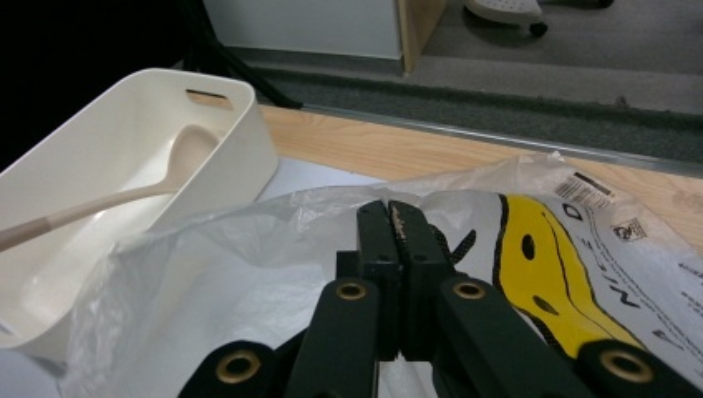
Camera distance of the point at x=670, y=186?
32.3 cm.
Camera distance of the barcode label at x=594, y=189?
31.2 cm.
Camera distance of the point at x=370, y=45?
145.4 cm.
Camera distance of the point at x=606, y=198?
30.6 cm.
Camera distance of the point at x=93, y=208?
33.6 cm.
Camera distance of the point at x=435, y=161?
39.3 cm.
